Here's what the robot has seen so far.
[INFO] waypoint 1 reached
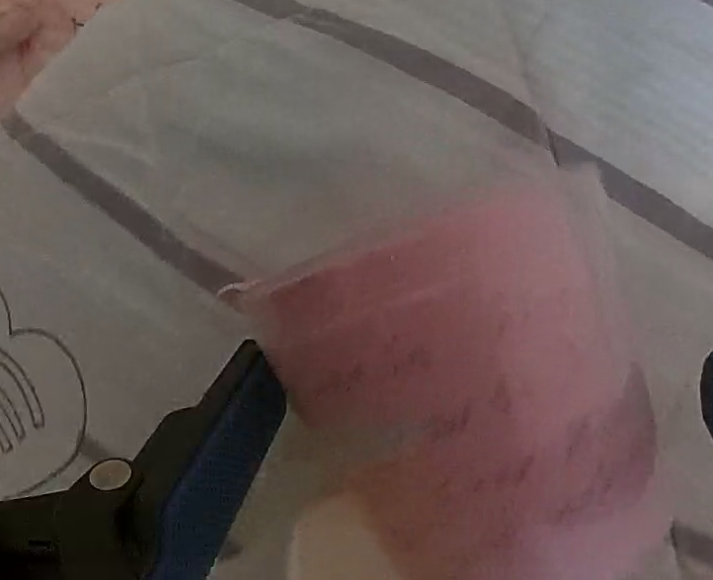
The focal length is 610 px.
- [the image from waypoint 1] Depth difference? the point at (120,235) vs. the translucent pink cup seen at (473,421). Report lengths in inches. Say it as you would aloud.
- two inches
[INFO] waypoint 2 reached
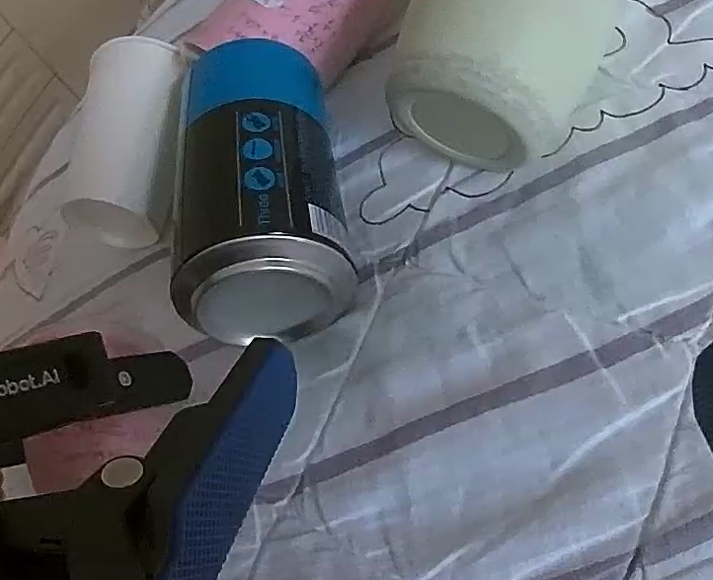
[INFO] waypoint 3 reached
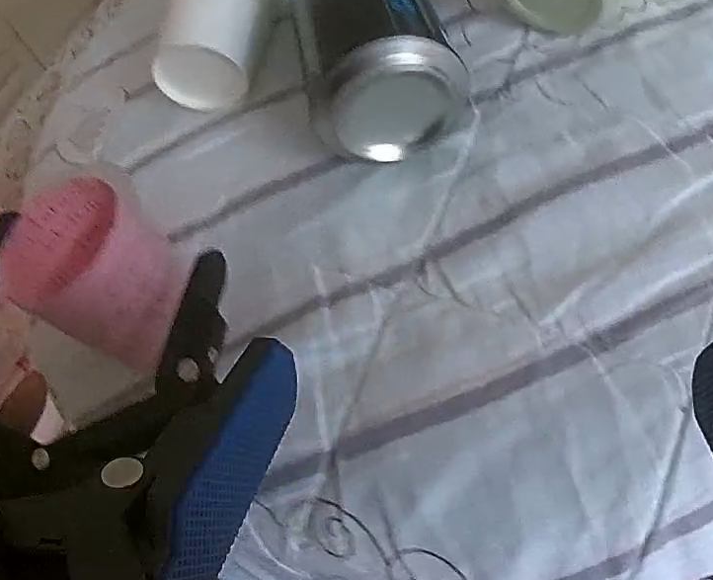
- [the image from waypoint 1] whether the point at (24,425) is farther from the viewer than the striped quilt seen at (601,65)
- yes
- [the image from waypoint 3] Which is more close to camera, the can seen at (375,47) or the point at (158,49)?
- the can seen at (375,47)
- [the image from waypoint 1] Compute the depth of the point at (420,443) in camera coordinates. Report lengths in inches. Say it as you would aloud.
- four inches
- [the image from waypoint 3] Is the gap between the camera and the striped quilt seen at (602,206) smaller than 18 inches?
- yes
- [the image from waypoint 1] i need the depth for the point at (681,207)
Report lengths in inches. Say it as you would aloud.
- five inches
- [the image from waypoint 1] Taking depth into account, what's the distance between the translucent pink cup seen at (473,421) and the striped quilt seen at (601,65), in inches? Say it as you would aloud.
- four inches
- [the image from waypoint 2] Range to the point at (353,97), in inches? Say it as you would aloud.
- eleven inches
